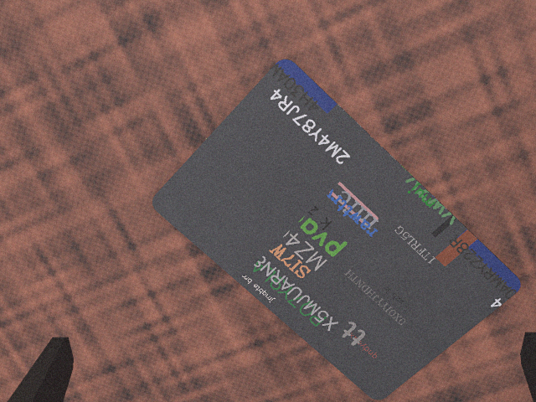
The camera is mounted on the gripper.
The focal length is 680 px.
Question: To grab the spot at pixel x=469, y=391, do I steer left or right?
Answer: right

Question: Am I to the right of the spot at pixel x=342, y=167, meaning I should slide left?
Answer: no

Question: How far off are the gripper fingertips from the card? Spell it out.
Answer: two inches

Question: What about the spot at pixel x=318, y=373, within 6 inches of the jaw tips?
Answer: yes

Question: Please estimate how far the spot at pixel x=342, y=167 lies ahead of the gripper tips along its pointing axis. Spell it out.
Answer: two inches

